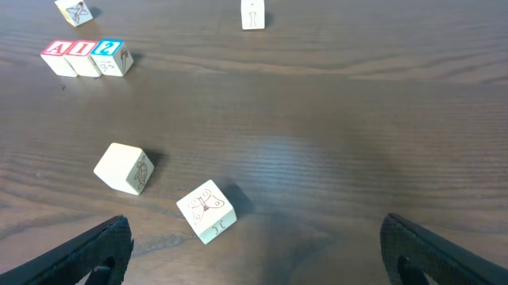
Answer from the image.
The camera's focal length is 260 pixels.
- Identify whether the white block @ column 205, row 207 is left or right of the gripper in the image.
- left
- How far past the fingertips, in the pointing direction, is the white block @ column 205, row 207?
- 73 mm
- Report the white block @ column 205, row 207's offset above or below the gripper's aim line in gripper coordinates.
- down by 46 mm
